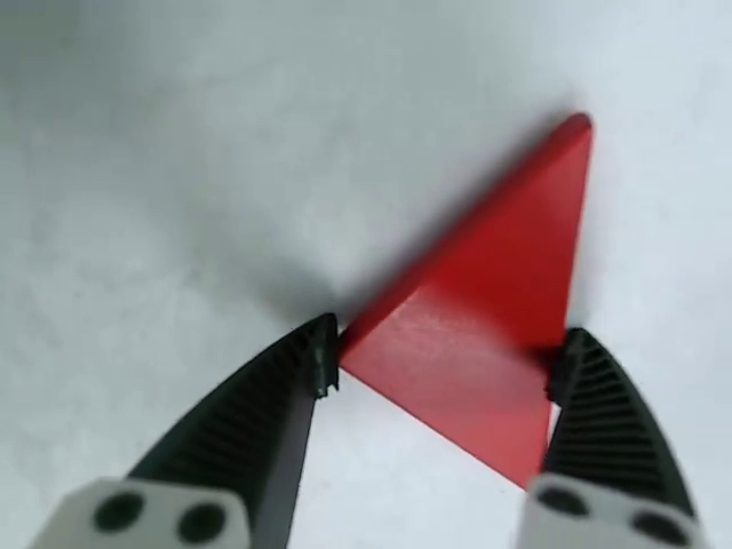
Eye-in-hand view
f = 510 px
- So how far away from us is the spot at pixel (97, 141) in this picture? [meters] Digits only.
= 0.106
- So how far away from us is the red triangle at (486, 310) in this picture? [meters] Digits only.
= 0.122
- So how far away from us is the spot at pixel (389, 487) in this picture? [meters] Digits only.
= 0.148
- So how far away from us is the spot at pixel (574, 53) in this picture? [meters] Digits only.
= 0.096
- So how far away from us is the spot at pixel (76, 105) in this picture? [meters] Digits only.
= 0.103
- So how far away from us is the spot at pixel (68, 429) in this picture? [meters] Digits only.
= 0.150
